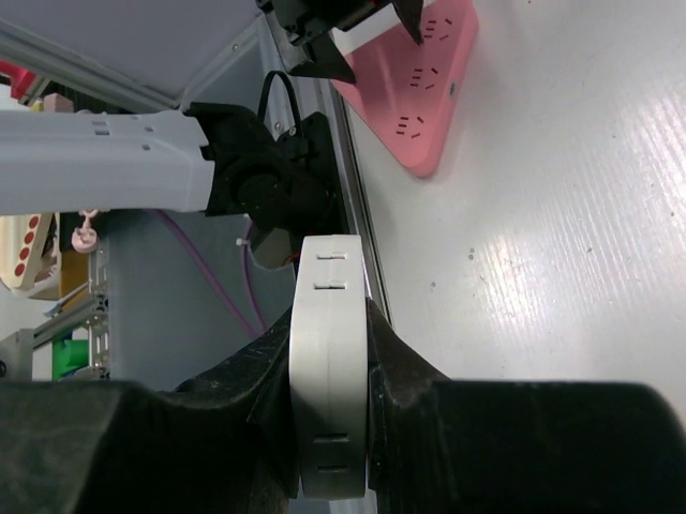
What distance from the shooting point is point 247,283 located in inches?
19.31

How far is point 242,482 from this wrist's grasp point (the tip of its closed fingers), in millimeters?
85

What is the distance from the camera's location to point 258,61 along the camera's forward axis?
0.539 meters

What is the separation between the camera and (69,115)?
27.1 cm

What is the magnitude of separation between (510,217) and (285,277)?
0.791ft

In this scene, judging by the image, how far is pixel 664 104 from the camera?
10.76 inches

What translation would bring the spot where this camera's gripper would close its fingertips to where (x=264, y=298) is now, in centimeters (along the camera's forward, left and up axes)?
(32.4, 9.2, -3.0)

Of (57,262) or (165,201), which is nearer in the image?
(165,201)

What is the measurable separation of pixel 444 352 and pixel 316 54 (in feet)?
0.841

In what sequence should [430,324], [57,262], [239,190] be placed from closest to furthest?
1. [239,190]
2. [430,324]
3. [57,262]

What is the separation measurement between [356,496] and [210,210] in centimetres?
26.4

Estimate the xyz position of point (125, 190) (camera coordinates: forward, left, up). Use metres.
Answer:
(0.280, 0.150, 0.043)

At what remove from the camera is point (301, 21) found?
0.933ft

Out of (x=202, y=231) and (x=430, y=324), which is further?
(x=202, y=231)

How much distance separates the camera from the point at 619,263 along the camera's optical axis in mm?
277

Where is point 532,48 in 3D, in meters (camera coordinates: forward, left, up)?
(0.331, -0.143, 0.163)

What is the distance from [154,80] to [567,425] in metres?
0.709

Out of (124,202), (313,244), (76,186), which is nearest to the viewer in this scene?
(313,244)

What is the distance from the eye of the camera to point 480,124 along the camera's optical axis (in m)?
0.348

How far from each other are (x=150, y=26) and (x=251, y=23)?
127 millimetres

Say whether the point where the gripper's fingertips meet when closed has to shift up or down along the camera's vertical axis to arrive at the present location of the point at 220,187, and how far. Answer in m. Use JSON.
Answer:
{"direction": "up", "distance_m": 0.068}

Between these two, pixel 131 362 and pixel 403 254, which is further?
pixel 131 362

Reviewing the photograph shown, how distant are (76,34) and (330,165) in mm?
380

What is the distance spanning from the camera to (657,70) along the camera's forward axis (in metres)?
0.278

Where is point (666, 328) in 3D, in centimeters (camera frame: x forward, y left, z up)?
(25.7, -19.4, -4.5)

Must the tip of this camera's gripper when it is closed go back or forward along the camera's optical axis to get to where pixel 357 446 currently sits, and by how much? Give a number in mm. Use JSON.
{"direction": "back", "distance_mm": 54}

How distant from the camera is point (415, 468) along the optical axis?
0.053 meters
